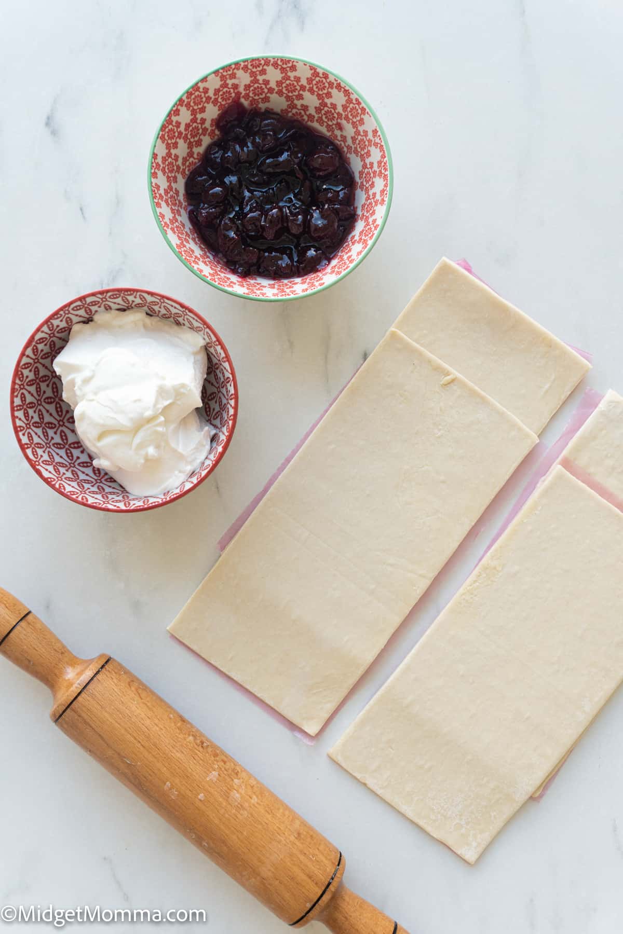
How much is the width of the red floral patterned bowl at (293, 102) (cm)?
About 14.6cm, judging by the image.
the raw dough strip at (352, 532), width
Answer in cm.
Best guess: 11.6cm.
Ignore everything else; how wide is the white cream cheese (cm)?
Something like 11.0cm.
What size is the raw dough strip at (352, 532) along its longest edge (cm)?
I'd say 24.3cm.
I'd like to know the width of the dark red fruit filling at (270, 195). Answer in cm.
11.0cm or so.
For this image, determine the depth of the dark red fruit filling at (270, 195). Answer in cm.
60.7cm.
